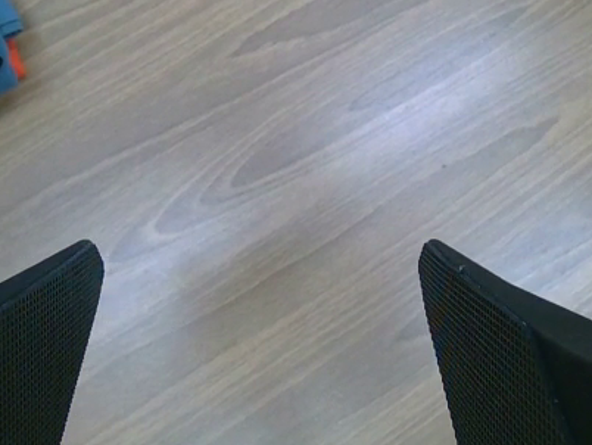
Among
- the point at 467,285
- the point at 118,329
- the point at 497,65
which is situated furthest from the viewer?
the point at 497,65

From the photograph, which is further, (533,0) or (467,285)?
(533,0)

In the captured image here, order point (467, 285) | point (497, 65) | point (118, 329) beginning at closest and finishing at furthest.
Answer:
point (467, 285) < point (118, 329) < point (497, 65)

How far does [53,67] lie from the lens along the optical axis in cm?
37.0

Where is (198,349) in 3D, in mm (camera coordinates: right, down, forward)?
(-63, 81, 373)

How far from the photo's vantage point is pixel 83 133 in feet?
1.214

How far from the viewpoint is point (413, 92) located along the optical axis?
1.315 feet

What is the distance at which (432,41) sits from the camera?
1.327 ft

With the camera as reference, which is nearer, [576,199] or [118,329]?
[118,329]

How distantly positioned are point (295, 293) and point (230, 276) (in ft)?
0.144

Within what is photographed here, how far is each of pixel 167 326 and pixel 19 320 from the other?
27.4cm

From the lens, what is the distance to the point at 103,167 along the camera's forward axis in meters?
0.371

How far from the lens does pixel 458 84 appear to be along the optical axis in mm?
405

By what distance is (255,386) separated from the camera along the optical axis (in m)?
0.376

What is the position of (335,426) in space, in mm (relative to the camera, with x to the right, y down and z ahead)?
(25, 131, 382)

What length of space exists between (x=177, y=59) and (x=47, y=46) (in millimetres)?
86

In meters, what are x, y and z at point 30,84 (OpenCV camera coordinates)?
(-0.175, -0.090, 0.367)

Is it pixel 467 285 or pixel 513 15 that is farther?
pixel 513 15

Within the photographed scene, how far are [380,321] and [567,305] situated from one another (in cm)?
13.4

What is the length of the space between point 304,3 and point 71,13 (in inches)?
6.24

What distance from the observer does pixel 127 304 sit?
1.208 feet

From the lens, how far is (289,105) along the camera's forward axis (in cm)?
38.9

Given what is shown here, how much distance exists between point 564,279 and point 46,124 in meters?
0.367
